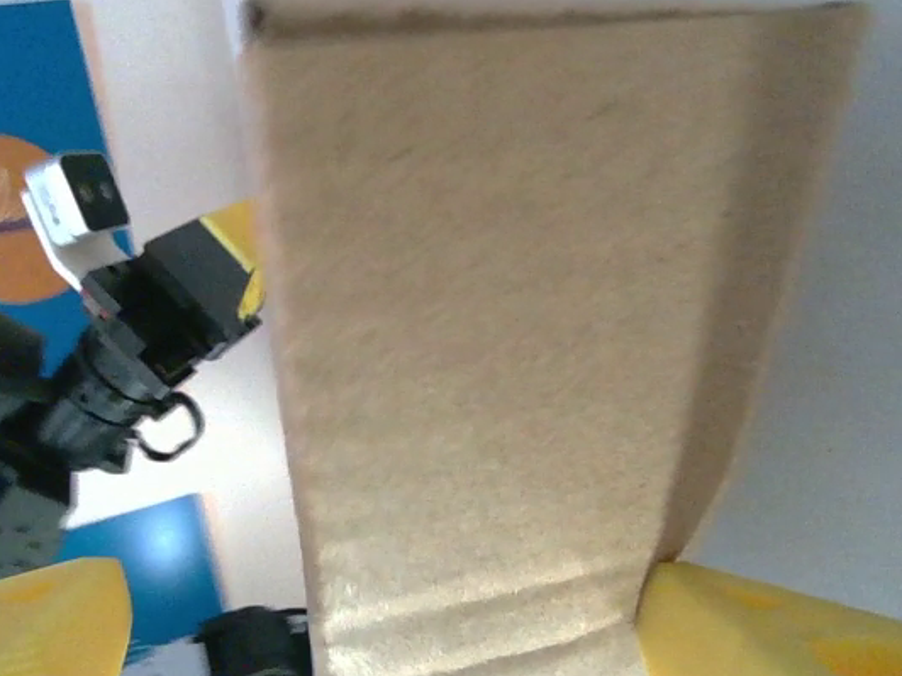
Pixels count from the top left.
Q1. displacement to the plain brown cardboard paper box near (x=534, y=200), fingertip origin, gripper axes
A. right by 1.5 cm; up by 5.5 cm; forward by 0.0 cm B. right by 1.5 cm; down by 5.5 cm; forward by 0.0 cm
A1. A

